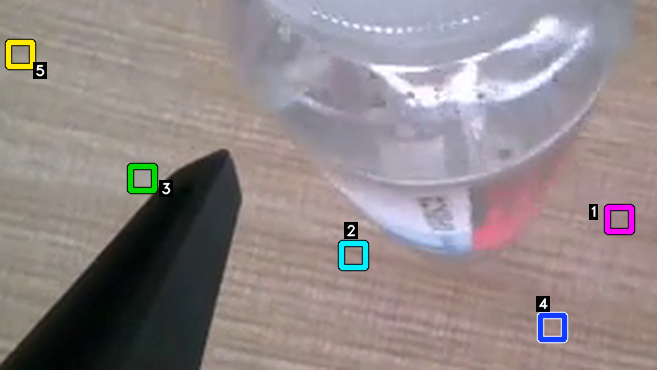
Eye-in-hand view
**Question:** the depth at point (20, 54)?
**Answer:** about 292 millimeters

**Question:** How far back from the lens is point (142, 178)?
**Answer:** about 276 millimeters

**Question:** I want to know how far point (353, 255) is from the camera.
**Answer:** about 260 millimeters

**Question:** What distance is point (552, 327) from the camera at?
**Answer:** about 245 millimeters

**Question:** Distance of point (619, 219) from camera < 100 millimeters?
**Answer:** no

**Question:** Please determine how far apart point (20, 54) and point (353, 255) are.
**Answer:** about 133 millimeters

